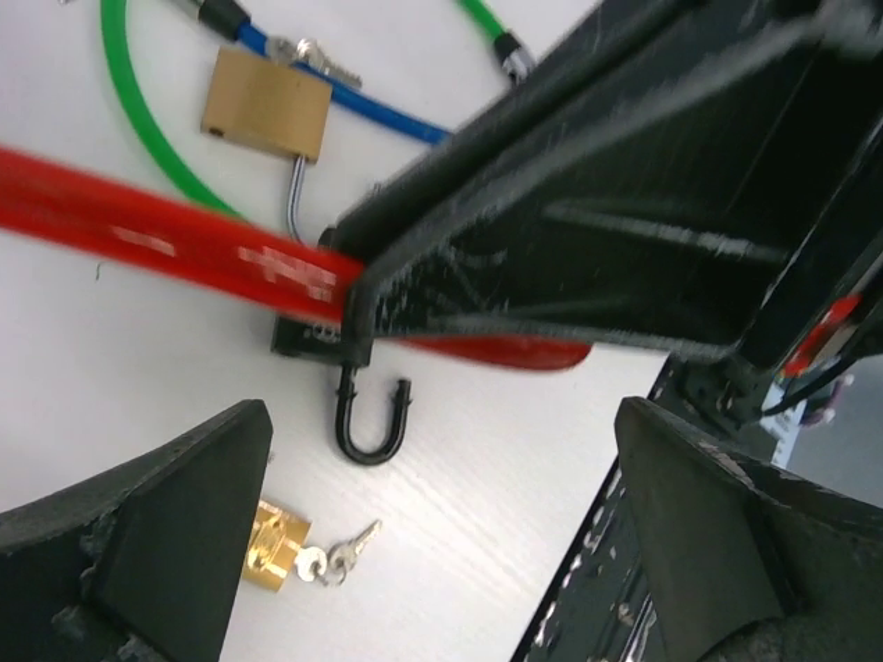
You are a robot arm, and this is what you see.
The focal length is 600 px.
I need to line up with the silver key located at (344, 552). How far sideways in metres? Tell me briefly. For the silver key located at (344, 552): 0.05m to the left.
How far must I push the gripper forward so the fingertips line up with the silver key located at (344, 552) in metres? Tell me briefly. Roughly 0.03m.
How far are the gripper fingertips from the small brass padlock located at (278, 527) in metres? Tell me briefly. approx 0.19m
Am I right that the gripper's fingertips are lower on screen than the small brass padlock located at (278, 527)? No.
